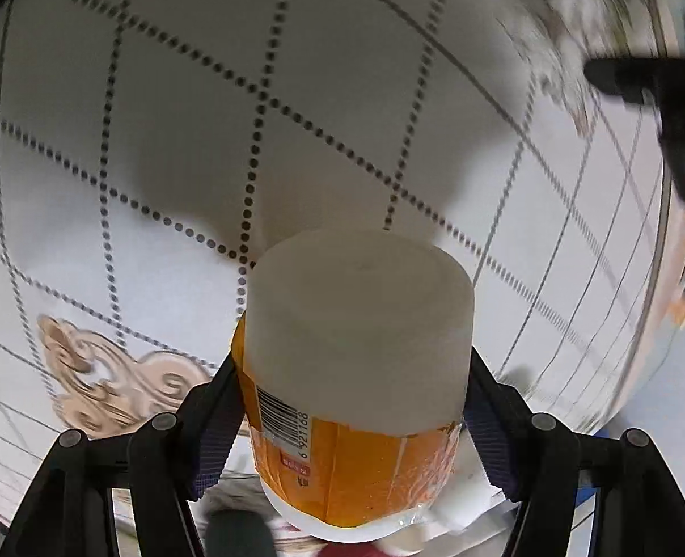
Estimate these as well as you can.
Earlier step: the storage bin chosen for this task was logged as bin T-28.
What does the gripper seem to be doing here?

Gripping a white-topped container

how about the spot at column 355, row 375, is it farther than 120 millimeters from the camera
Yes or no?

No.

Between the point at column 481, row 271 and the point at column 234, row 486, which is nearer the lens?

The point at column 481, row 271.

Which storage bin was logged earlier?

Bin T-28

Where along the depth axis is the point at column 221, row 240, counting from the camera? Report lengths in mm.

Roughly 111 millimeters.

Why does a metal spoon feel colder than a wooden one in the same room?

Metal conducts heat away from your hand faster than wood does.

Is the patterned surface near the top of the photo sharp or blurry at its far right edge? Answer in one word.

Blurry

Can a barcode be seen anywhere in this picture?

Yes, a barcode is visible.

